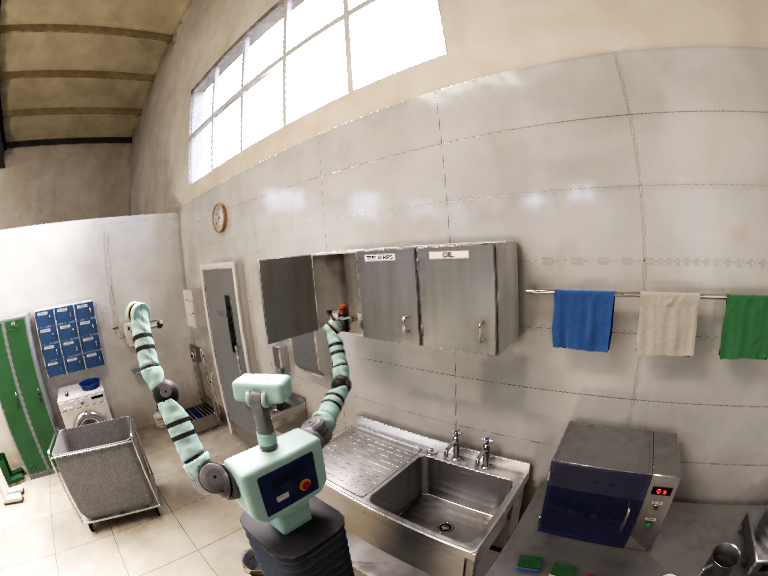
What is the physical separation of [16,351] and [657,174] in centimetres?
510.0

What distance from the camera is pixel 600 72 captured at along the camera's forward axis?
1054 mm

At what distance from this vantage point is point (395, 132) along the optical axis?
1759 millimetres

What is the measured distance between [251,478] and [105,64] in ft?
24.089

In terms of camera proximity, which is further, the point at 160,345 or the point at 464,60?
the point at 160,345

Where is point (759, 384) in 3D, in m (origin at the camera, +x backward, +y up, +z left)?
(-0.777, -0.391, -1.523)

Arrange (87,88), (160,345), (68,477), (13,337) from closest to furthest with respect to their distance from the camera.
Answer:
(68,477), (13,337), (160,345), (87,88)

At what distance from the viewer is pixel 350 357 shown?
88.25 inches

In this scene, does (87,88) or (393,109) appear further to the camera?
(87,88)

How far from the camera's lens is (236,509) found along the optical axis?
2.382 meters

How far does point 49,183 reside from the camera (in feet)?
16.206

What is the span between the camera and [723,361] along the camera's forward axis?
89.8 centimetres

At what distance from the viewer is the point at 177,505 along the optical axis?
7.592 ft

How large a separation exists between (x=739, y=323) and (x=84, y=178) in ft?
32.261

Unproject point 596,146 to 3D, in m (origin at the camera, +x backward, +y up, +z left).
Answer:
(-1.147, 0.572, -0.858)

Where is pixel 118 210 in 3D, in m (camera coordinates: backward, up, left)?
(-6.395, 1.820, 6.236)

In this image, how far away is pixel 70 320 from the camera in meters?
2.774

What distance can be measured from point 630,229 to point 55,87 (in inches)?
331.39

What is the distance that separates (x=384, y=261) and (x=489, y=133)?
2.527 ft

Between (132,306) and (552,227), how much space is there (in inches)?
63.74

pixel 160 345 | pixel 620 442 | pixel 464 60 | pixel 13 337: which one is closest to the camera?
pixel 620 442

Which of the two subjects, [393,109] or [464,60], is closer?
[464,60]

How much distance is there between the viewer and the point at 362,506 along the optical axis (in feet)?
4.666
